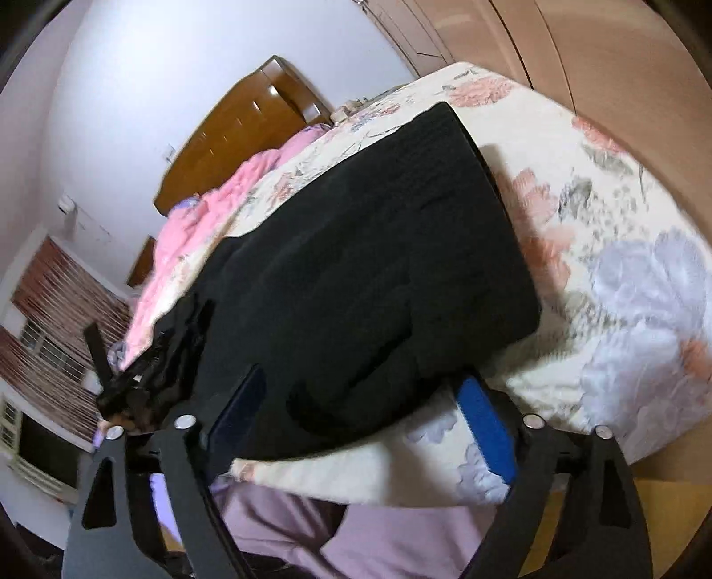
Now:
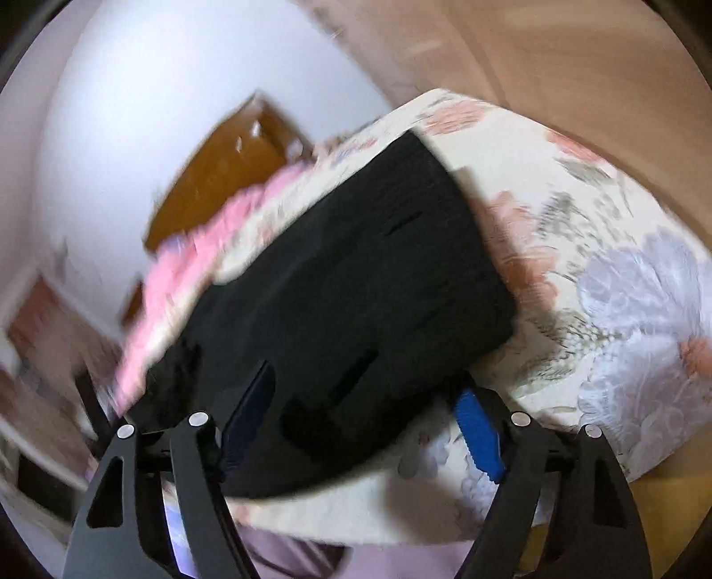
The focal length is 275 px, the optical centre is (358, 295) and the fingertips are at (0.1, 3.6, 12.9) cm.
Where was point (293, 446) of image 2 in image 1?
[296, 420]
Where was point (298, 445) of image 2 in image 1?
[302, 420]
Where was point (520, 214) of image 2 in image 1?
[542, 194]
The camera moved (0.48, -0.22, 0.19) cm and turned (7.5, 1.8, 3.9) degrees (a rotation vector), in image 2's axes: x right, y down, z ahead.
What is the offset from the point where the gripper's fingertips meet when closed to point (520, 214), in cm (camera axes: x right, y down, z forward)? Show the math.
Same point in image 1: (542, 194)
Lens distortion: too large to triangulate
Depth ≈ 14.0 cm
Right of the camera ≈ 9.8 cm
Down from the camera ≈ -4.9 cm
From the fingertips = (right, down, depth) - fingertips = (9.8, -4.9, 14.0) - (0.1, 3.6, 12.9) = (9.7, -8.5, 1.1) cm
Between the fingers? no
